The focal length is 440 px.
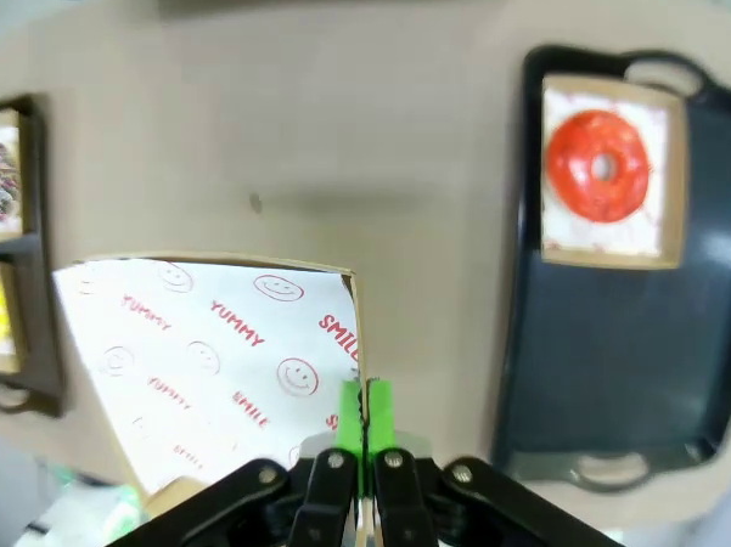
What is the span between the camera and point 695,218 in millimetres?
332

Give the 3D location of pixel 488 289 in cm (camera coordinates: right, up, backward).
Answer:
(10.6, -1.4, -37.3)

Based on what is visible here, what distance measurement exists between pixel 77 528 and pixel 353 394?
2.388 feet

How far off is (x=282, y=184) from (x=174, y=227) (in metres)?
0.12

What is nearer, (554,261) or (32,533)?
(554,261)

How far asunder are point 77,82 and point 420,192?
1.256ft

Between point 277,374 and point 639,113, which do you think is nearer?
point 277,374

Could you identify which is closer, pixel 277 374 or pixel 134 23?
pixel 277 374

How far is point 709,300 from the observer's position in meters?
0.34

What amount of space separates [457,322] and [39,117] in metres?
0.50

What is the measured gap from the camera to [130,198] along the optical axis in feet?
1.28

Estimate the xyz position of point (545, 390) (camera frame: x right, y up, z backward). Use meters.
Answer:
(0.169, -0.108, -0.380)

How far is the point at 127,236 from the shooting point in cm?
40.0

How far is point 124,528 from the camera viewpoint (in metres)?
0.61

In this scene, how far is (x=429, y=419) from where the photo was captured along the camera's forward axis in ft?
1.32

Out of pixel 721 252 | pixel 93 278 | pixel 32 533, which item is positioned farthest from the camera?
pixel 32 533

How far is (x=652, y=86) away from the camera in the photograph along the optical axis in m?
0.31

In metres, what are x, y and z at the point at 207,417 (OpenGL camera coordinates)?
(-0.062, -0.056, -0.160)

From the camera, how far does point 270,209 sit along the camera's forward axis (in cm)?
38.0

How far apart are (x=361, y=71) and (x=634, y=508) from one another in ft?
1.81

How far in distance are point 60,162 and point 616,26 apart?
22.72 inches

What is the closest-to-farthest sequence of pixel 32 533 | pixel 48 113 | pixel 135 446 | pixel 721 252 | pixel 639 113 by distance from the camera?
1. pixel 135 446
2. pixel 639 113
3. pixel 721 252
4. pixel 48 113
5. pixel 32 533

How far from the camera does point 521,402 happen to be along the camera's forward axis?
1.260 ft
